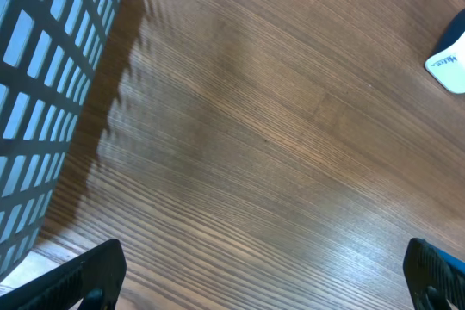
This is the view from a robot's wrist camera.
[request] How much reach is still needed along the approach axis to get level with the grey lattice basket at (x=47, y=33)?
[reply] 10.0 cm.
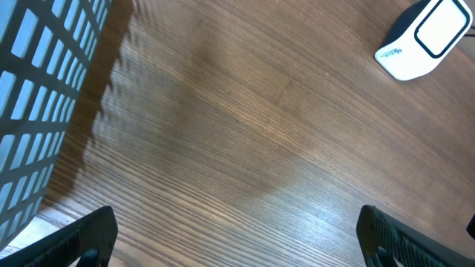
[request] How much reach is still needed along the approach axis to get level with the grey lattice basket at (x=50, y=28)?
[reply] 10.1 cm.
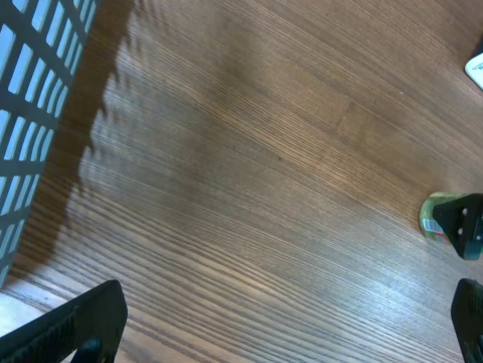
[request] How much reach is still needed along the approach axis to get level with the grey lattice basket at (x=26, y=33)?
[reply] 11.2 cm.
